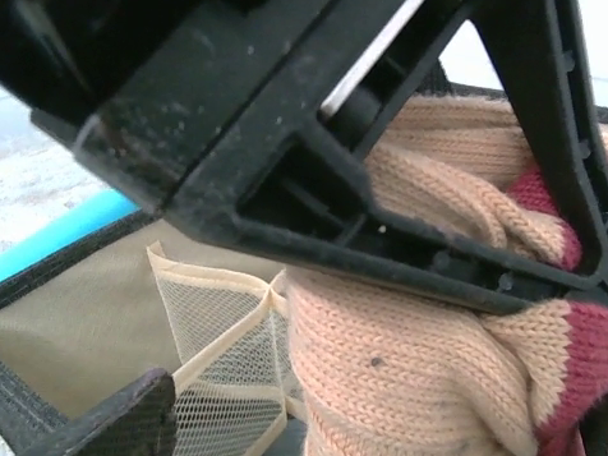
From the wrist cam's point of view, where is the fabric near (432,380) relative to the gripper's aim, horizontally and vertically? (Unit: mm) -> 7 mm to the right; 21 mm up
